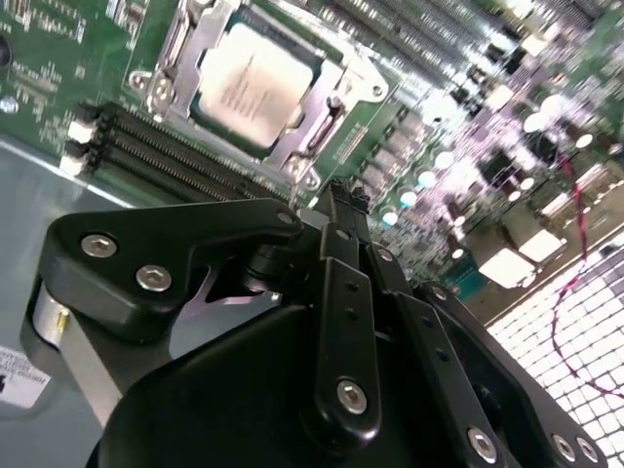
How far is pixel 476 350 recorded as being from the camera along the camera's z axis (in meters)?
0.101

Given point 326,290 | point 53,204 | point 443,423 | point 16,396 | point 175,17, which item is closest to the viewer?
point 443,423

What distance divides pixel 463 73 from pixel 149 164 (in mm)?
156

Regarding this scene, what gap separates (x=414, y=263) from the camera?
0.756ft

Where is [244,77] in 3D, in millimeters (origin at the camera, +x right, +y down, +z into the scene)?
(-29, -67, 166)

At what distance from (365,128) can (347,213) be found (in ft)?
0.203

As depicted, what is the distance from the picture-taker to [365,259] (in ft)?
0.397

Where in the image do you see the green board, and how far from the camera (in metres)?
(58,50), 0.172 metres

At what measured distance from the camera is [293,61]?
0.162 m

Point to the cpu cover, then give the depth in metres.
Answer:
(343, 82), 0.169 metres

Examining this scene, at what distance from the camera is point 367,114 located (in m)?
0.181

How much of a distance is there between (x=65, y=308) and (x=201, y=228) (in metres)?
0.031

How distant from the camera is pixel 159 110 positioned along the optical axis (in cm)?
18.1

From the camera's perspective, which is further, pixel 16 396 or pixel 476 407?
pixel 16 396

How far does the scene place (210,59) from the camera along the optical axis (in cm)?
16.4

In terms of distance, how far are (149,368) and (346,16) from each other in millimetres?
148

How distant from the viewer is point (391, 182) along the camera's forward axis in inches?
7.87

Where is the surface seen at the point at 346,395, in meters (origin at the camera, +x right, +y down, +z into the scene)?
(0.006, 0.026, 0.062)

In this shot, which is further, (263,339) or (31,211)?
(31,211)
